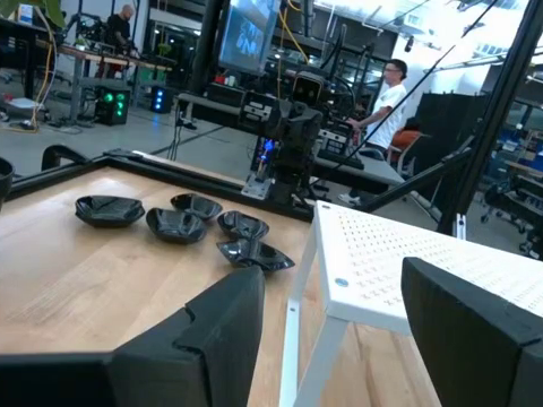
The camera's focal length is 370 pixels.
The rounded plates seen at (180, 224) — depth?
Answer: The depth is 53.2 cm.
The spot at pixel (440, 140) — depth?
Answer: The depth is 326.3 cm.
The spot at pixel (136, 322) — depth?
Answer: The depth is 36.0 cm.
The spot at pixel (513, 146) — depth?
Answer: The depth is 428.9 cm.
